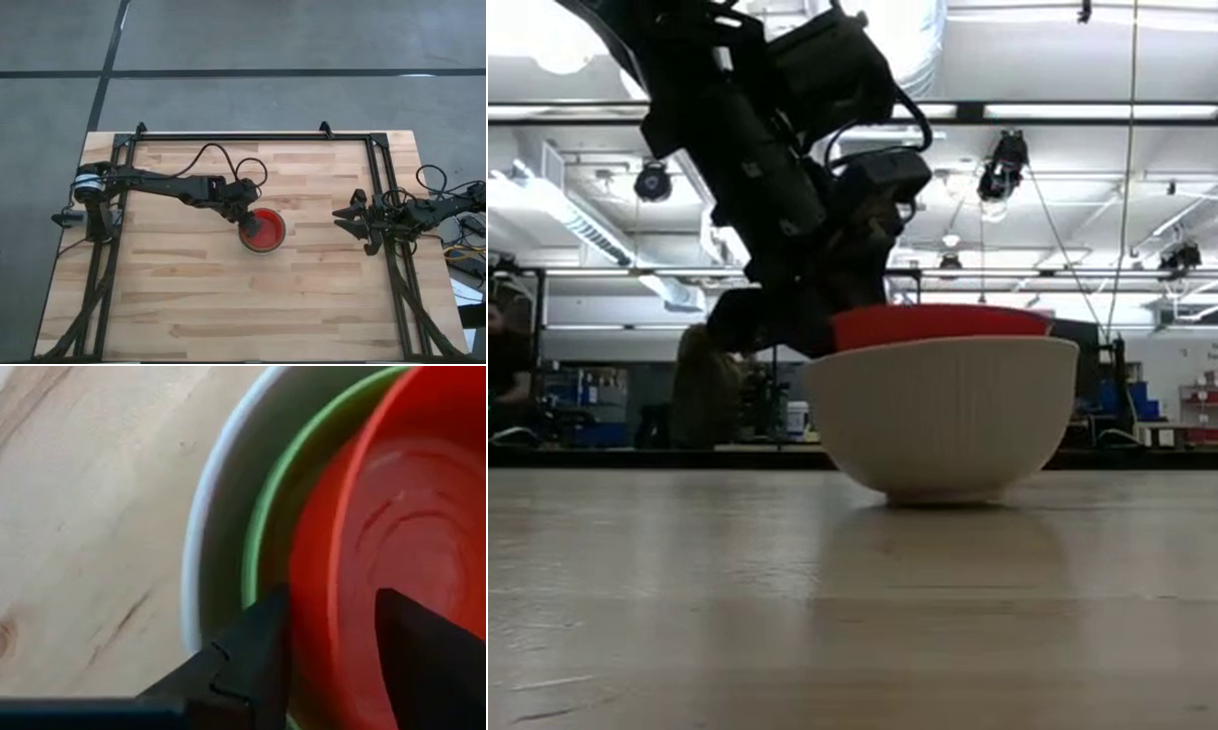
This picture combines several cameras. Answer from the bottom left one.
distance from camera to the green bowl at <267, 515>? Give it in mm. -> 117 mm
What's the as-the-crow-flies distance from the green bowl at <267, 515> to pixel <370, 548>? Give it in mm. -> 37 mm
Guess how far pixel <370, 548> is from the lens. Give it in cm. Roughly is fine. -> 13 cm
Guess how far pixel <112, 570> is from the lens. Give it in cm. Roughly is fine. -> 16 cm
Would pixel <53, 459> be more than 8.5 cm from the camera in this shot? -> yes
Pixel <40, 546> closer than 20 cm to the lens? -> yes
